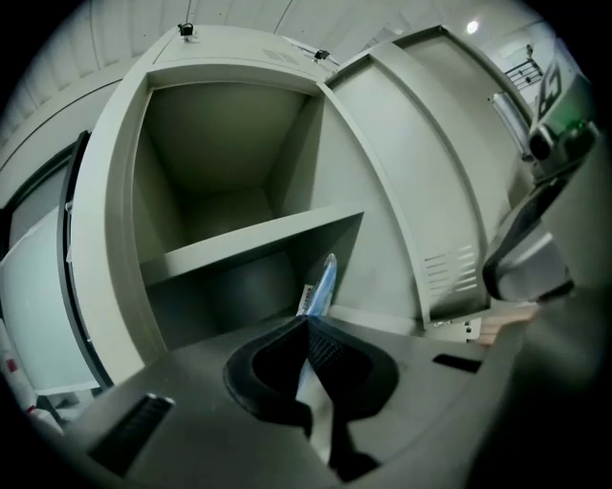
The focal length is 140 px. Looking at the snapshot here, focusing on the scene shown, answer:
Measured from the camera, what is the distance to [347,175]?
0.217 metres

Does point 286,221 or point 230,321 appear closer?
point 286,221

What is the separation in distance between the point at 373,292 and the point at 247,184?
0.495m

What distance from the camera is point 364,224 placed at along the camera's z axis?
22.1 cm

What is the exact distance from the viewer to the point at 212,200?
0.428m

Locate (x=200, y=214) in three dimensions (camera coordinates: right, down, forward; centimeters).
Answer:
(-34.3, -9.7, 40.4)

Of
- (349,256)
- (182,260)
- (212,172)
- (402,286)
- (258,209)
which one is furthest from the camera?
(258,209)

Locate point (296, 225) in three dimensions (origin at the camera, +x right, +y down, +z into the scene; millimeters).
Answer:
(-9, -19, 151)

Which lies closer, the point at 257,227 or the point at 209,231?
the point at 257,227

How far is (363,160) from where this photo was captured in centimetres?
18.3

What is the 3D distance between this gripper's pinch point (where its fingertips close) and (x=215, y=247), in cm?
9.8

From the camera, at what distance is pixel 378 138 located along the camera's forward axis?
0.157 meters

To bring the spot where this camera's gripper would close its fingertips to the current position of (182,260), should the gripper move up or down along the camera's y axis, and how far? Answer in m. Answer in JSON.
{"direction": "up", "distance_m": 0.040}

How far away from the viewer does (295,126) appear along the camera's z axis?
273 millimetres

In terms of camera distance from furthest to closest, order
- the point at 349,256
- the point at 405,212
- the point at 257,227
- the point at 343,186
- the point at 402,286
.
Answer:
1. the point at 349,256
2. the point at 343,186
3. the point at 402,286
4. the point at 405,212
5. the point at 257,227

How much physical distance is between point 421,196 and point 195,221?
1.821 feet

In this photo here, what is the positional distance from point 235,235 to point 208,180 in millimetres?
350

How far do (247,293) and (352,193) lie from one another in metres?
0.415

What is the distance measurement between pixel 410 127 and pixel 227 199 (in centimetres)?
51.9

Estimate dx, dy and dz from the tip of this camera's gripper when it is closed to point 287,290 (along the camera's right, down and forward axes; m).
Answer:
(-0.073, 0.114, 0.387)

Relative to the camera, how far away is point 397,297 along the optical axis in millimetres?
206

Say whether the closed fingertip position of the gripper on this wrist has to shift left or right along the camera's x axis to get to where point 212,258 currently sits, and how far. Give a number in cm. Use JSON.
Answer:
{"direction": "left", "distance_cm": 8.5}

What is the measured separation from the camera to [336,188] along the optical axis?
247 millimetres

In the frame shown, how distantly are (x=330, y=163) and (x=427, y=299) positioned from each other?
271 millimetres

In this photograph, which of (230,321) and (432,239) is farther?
(230,321)

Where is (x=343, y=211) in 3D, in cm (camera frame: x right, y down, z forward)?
(5.2, -4.5, 19.1)

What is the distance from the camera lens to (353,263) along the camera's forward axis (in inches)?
10.65
